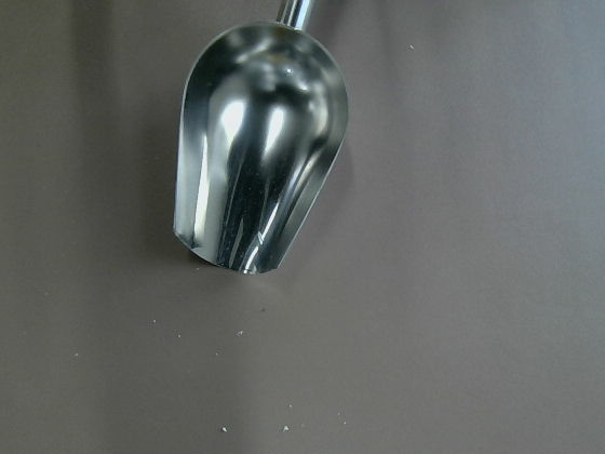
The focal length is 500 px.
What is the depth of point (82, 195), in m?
0.326
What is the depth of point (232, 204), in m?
0.307
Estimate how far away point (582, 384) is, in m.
0.329
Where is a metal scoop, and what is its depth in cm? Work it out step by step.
Location: (265, 119)
Endpoints: (250, 273), (272, 23)
Apparent span = sqrt((272 - 250)**2 + (273 - 23)**2) = 251 px
Physical span ~ 14.6 cm
Distance from the camera = focal length * physical span / apparent span = 500 * 14.6 / 251 = 29.1 cm
